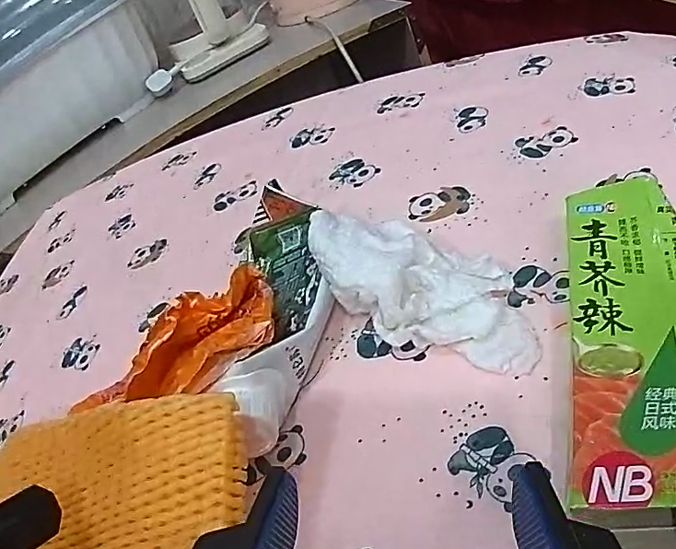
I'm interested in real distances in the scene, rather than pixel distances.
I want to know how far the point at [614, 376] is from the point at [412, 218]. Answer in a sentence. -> The point at [614, 376] and the point at [412, 218] are 16 centimetres apart.
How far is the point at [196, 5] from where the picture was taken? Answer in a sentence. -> Measured from the camera, the point at [196, 5] is 72 centimetres away.
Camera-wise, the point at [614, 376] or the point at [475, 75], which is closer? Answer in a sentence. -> Of the two, the point at [614, 376] and the point at [475, 75], the one nearest the camera is the point at [614, 376].
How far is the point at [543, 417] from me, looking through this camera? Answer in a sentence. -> In this image, the depth of the point at [543, 417] is roughly 19 centimetres.
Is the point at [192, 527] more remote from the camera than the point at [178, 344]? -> Nope
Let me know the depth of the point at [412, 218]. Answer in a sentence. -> By my estimate, the point at [412, 218] is 31 centimetres from the camera.
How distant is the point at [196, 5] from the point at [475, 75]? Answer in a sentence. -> A straight line from the point at [475, 75] to the point at [196, 5] would be 48 centimetres long.
